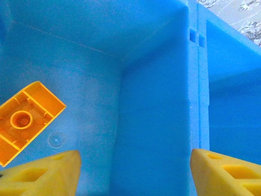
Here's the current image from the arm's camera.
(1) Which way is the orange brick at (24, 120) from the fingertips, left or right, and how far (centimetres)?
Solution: left by 9.0 cm
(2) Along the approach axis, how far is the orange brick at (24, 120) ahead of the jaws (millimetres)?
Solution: roughly 40 mm
